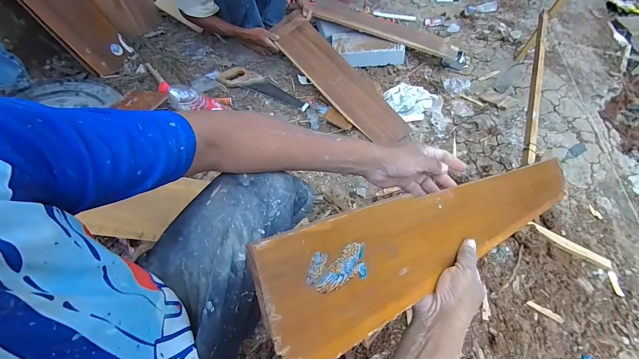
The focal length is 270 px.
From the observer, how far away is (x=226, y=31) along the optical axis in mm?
1192

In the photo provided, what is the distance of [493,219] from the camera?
0.44 meters

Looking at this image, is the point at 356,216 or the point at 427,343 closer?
the point at 356,216

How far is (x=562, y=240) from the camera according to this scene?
72.1 cm

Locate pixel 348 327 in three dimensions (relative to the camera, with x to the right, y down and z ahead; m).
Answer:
(0.027, 0.137, 0.249)

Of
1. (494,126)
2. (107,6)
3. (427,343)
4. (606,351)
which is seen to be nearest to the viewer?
(427,343)

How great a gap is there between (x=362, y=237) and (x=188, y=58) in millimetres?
1349

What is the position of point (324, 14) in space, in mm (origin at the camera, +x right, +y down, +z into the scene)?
(22, -808, 1315)

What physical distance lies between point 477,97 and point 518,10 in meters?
0.83

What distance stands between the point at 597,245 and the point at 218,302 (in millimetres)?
1005

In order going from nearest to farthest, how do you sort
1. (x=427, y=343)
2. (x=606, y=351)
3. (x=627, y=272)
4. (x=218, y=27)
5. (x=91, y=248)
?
1. (x=91, y=248)
2. (x=427, y=343)
3. (x=606, y=351)
4. (x=627, y=272)
5. (x=218, y=27)

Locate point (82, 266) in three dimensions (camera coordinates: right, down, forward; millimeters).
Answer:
(-200, 74, 227)

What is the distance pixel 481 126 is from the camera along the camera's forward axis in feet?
3.38

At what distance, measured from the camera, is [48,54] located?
123.7cm

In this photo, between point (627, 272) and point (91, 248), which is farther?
point (627, 272)

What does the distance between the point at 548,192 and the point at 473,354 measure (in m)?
0.39

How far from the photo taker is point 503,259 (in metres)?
0.67

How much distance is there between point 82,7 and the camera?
1.12m

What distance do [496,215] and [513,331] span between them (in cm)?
31.7

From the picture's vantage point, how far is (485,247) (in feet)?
1.36

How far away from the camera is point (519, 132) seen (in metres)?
1.01

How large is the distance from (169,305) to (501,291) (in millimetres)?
683
